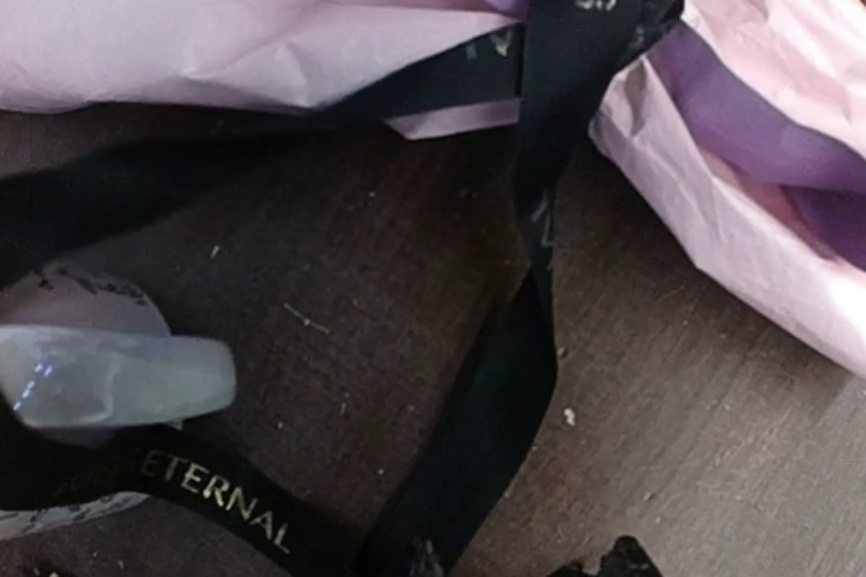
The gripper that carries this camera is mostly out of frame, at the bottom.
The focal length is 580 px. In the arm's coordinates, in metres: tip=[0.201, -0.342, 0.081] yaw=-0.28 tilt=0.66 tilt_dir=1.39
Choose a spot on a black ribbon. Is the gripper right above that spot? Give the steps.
Black ribbon: pixel (605, 7)
Where the gripper would land: (537, 498)
Error right in the picture ≈ 0.018 m
Error up in the picture ≈ 0.111 m
Picture right, in the arm's axes = (cos(yaw), sin(yaw)) = (cos(-0.28), sin(-0.28)) = (0.961, -0.276)
Picture up, in the arm's axes = (-sin(yaw), cos(yaw)) = (0.276, 0.961)
Move = error right × picture right + error up × picture up = 0.018 × (0.961, -0.276) + 0.111 × (0.276, 0.961) = (0.048, 0.102) m
Target = tip + move = (0.201, -0.342) + (0.048, 0.102) = (0.249, -0.240) m
Length of the move = √(0.048² + 0.102²) = 0.113 m
Lined up (within 0.02 m)? 0.113 ≥ 0.02, so no
